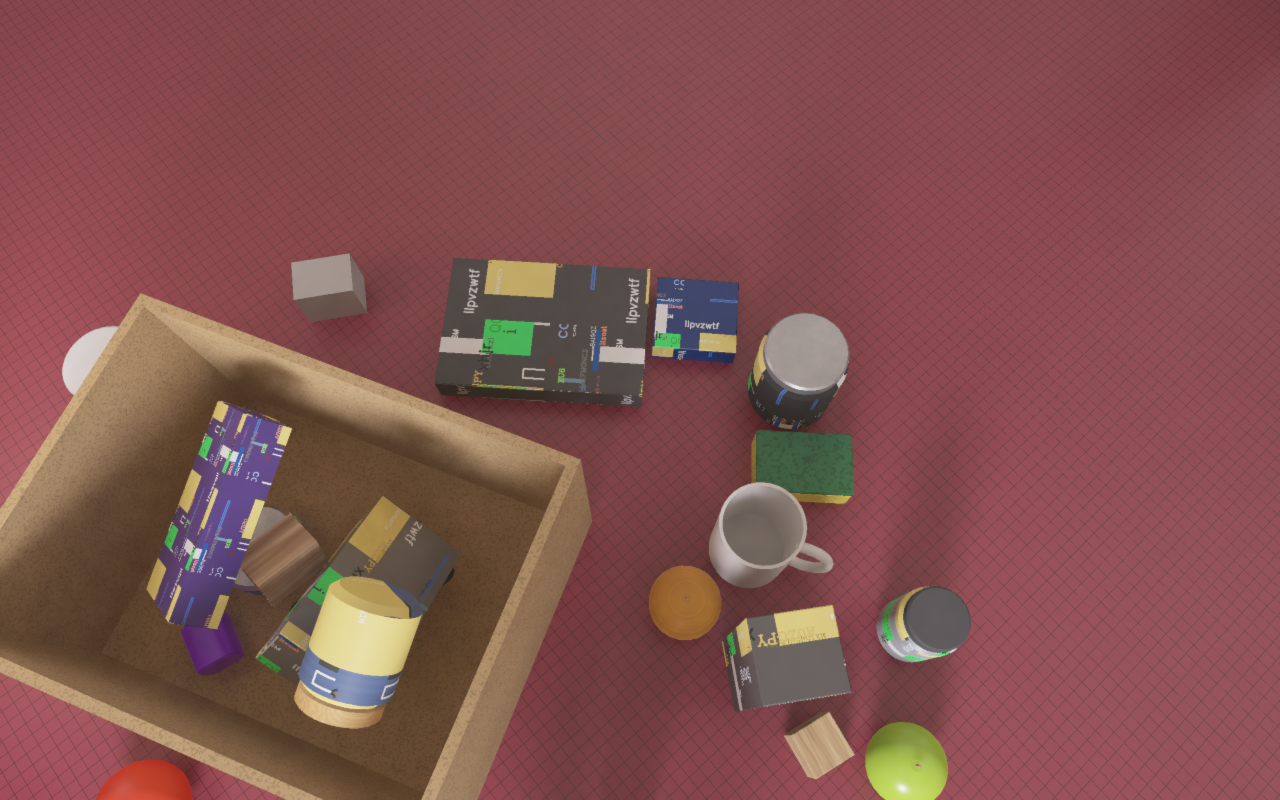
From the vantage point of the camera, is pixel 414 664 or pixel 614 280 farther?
pixel 614 280

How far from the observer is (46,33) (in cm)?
111.9

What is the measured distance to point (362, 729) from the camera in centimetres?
83.8

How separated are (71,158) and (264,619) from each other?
613 millimetres

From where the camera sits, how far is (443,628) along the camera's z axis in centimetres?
87.0

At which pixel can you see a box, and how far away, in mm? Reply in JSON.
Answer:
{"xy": [785, 658], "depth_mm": 674}

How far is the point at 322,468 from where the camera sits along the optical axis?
92.5 cm

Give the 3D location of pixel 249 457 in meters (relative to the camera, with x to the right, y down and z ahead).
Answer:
(-0.314, 0.046, 0.718)

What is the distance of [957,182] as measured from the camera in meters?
1.054

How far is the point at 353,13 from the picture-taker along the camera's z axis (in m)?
1.134

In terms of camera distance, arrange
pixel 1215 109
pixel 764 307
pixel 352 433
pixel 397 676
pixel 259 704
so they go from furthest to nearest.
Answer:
pixel 1215 109 → pixel 764 307 → pixel 352 433 → pixel 259 704 → pixel 397 676

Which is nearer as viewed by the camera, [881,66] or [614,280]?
[614,280]

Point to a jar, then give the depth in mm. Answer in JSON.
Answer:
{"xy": [798, 370], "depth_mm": 847}

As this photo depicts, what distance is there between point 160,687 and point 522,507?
1.183 feet

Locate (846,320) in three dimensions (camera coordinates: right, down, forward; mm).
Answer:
(229, -88, 991)

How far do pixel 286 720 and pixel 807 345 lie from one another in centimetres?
60.6

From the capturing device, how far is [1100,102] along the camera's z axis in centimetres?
109.6

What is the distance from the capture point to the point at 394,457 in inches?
36.59

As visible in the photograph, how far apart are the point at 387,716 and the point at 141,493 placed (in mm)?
310
